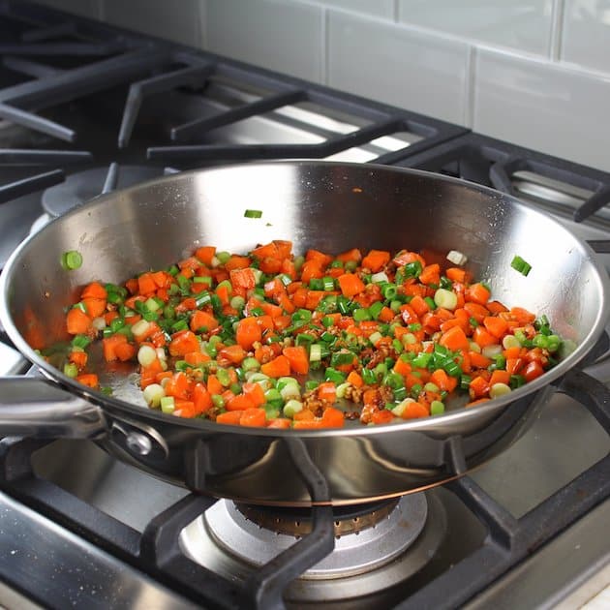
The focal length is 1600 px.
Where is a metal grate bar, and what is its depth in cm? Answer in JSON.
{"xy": [275, 149], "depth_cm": 110.6}
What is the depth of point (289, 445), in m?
0.767
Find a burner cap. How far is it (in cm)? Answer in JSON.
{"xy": [91, 186], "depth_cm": 112.7}
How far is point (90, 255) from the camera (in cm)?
96.6
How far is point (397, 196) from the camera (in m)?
1.005
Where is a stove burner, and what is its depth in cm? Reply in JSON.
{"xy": [303, 518], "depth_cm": 83.3}
